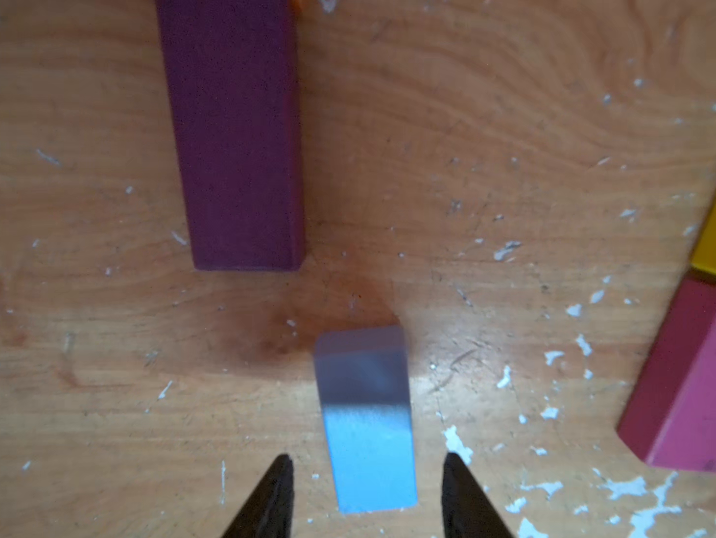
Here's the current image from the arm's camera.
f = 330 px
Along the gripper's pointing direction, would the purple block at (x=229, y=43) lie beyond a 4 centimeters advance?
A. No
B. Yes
A

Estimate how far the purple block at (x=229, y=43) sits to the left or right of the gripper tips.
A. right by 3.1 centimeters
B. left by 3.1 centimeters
B

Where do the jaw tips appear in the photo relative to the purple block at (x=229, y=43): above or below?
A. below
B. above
A

